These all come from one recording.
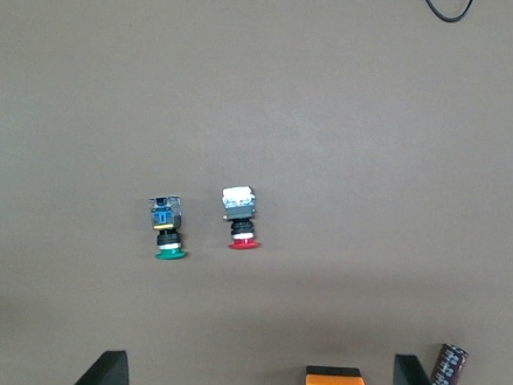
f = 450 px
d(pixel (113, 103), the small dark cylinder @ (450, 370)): 0.559 metres.
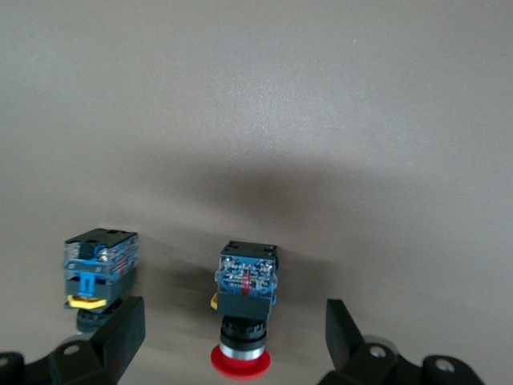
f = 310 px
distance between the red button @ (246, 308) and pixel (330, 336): 0.060 metres.
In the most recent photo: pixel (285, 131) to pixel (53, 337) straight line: 0.229 metres.
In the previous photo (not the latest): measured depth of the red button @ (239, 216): 0.575 metres.
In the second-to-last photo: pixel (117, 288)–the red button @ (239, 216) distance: 0.198 metres.
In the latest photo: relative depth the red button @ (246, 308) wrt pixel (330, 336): 0.046 metres.
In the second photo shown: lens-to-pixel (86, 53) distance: 0.199 metres.
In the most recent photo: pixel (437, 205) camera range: 0.193 metres.
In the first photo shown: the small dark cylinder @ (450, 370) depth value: 0.547 metres.
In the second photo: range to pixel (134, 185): 0.209 metres.
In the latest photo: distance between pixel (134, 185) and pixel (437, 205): 0.197 metres.
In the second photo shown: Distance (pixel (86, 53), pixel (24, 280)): 0.169 metres.
